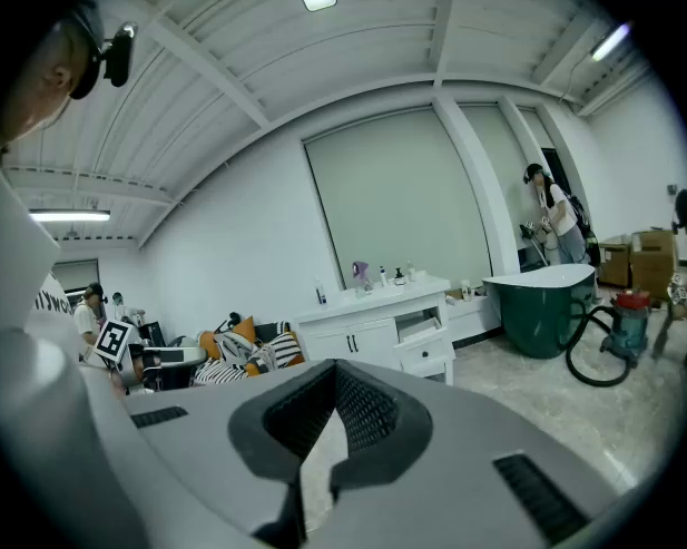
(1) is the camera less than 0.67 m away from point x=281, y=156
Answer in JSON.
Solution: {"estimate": false}
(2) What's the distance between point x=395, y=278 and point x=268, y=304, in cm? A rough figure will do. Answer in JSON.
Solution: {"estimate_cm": 131}
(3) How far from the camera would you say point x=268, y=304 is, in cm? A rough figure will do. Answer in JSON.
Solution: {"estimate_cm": 169}
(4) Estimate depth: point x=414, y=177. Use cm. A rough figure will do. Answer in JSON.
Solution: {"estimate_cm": 149}
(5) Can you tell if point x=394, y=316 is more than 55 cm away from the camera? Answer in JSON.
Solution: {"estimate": true}
